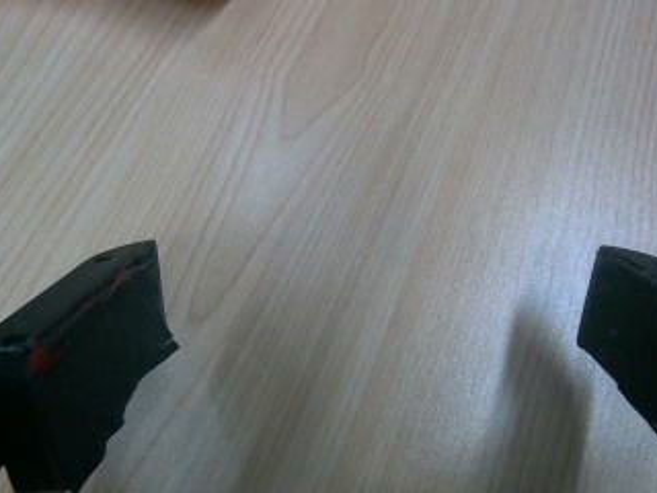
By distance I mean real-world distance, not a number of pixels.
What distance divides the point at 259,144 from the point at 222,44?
0.148 ft

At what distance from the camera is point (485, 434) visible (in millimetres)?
101

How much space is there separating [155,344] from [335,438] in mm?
47

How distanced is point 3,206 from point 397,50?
0.133 meters

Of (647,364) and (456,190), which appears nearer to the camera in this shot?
(647,364)

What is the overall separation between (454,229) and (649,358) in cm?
5.6

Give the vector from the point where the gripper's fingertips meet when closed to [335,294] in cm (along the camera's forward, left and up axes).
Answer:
(0.3, 0.8, -0.5)

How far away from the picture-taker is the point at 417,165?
0.421 feet

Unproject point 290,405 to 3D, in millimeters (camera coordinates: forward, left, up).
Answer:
(107, 9, -38)

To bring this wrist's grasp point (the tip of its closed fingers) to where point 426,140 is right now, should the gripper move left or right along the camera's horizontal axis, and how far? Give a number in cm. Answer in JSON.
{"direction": "right", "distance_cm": 1.9}

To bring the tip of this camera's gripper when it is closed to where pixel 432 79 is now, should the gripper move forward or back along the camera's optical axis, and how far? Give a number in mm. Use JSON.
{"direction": "forward", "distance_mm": 26}

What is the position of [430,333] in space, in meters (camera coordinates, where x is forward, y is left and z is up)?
(0.111, -0.025, -0.022)

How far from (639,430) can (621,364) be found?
0.108ft

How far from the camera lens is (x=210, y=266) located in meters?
0.122

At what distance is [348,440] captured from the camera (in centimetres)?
10.3

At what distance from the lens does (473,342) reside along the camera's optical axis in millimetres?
109

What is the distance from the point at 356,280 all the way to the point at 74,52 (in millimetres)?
132

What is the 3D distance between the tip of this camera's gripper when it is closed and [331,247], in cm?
1.4

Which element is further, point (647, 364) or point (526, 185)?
point (526, 185)

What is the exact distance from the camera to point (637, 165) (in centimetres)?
12.3

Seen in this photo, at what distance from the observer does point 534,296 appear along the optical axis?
11.2cm

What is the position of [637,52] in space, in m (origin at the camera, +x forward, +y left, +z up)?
(0.136, -0.096, 0.060)

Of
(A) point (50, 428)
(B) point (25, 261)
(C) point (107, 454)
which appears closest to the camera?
(A) point (50, 428)

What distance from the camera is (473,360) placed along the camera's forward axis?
108 millimetres

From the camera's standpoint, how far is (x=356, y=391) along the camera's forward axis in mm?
107

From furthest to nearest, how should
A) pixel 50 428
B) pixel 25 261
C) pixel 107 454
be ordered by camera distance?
1. pixel 25 261
2. pixel 107 454
3. pixel 50 428
